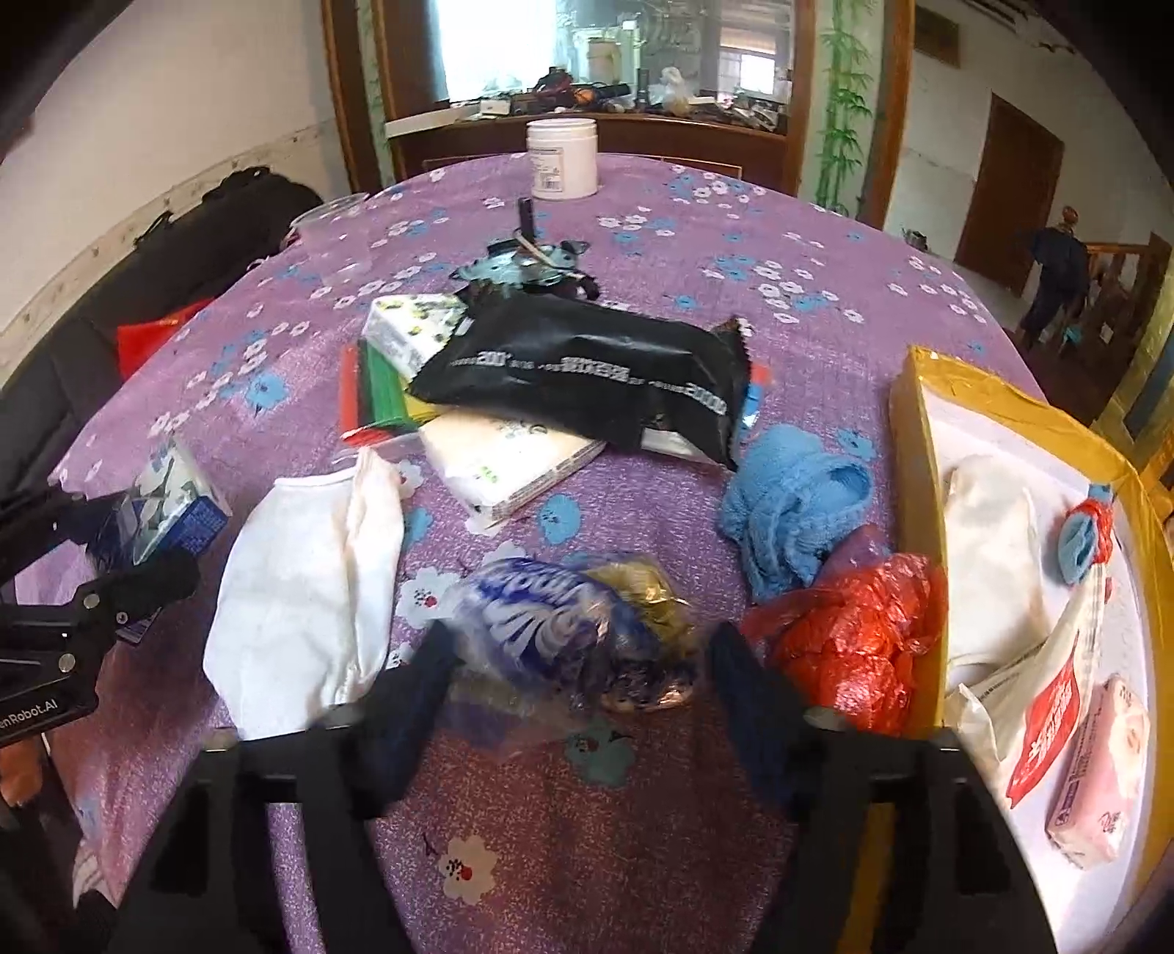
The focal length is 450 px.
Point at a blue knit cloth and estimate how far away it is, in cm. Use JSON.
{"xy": [793, 507], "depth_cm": 12.6}
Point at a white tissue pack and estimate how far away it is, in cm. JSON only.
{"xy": [507, 463], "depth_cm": 16.8}
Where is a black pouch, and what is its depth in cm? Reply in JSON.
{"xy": [588, 368], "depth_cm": 15.6}
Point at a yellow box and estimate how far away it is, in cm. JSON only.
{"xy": [918, 500], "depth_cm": 14.1}
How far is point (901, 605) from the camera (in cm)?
10.1
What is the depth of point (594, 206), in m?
0.436
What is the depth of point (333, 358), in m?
0.244
